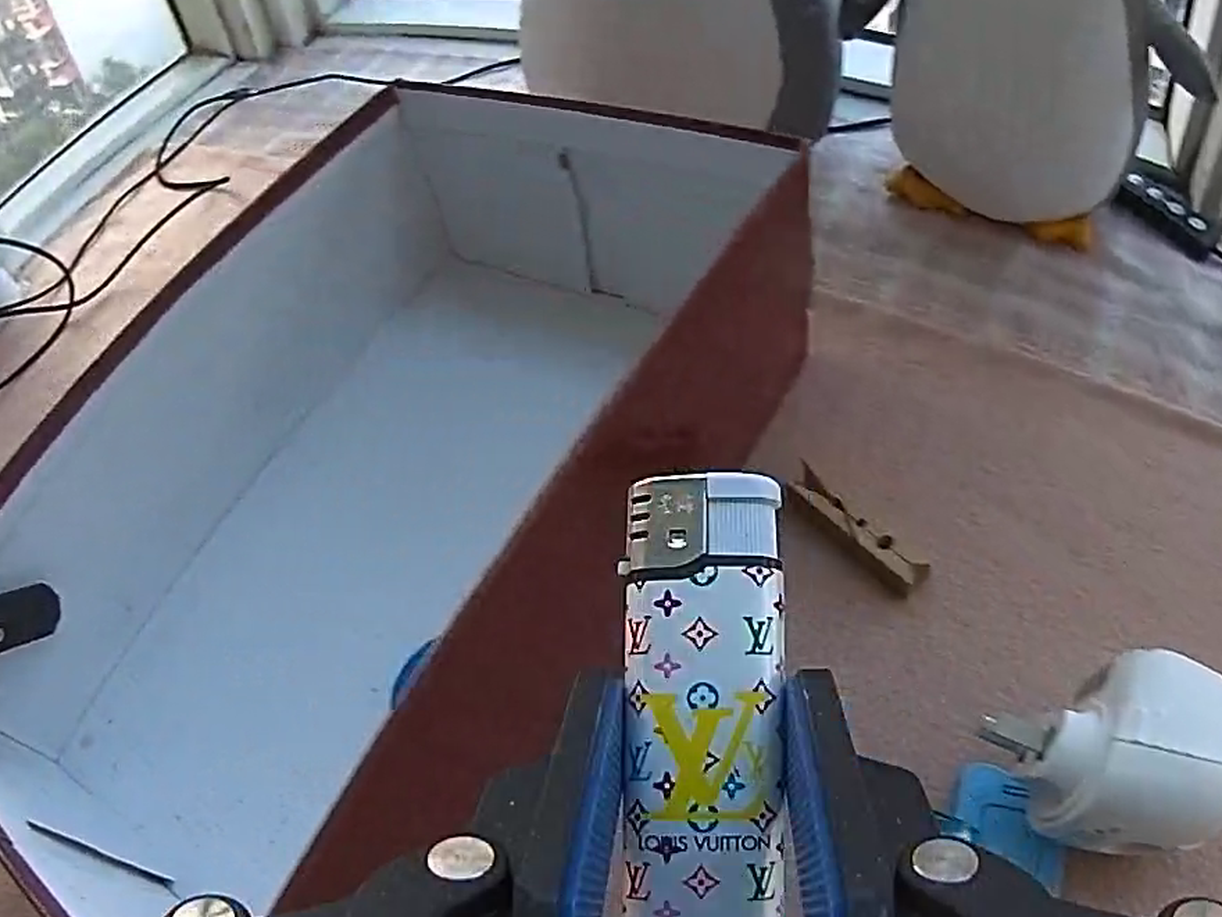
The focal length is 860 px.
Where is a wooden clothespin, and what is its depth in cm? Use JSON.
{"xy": [858, 539], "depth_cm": 28.3}
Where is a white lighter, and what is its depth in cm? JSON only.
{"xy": [701, 692], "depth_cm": 11.4}
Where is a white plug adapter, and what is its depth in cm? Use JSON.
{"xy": [1136, 755], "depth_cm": 18.9}
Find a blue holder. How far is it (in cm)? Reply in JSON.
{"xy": [990, 817], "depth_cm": 23.0}
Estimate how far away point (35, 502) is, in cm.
22.6
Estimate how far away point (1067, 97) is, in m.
0.322
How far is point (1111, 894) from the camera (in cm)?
21.5
